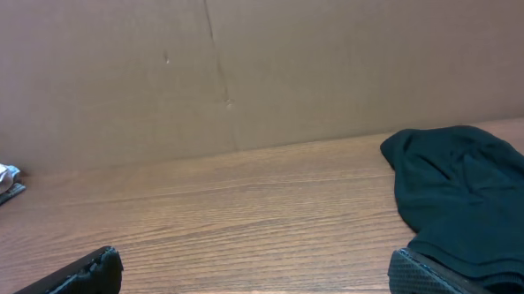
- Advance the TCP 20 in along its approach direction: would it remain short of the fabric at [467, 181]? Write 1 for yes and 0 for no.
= 0
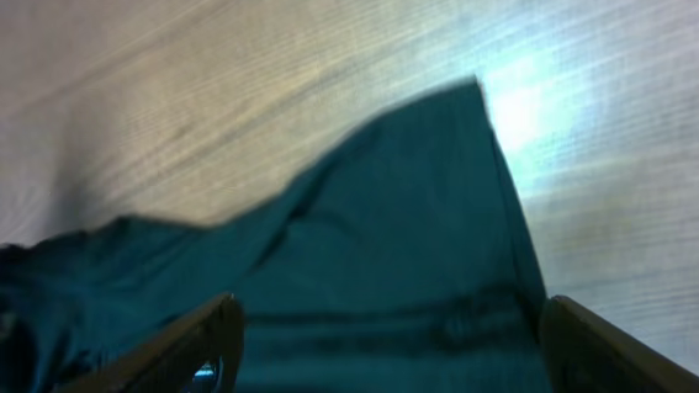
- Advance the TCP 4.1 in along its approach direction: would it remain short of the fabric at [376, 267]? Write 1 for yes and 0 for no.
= 1
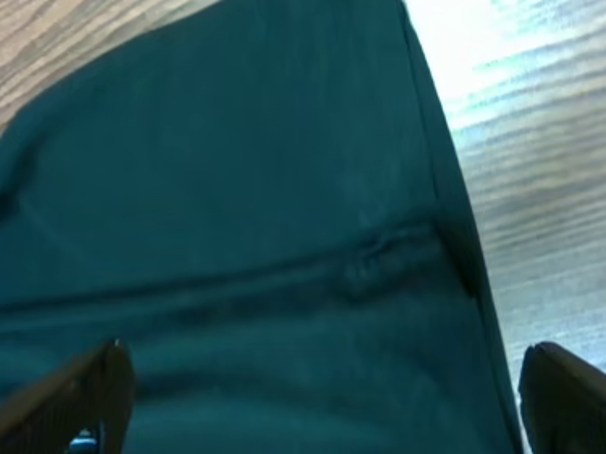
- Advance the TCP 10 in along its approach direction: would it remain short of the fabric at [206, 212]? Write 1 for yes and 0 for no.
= 0
